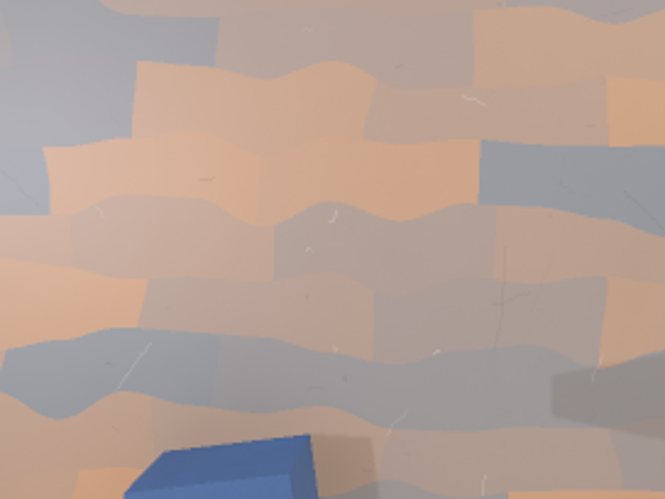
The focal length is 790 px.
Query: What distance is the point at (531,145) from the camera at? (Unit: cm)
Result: 22.9 centimeters.
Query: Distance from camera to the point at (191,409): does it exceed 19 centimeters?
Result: Yes.
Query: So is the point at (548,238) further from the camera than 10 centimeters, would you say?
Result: Yes.
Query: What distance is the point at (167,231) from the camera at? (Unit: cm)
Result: 25.0 centimeters.
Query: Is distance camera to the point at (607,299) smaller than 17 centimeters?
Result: No.
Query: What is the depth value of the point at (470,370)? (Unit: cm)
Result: 24.0 centimeters.
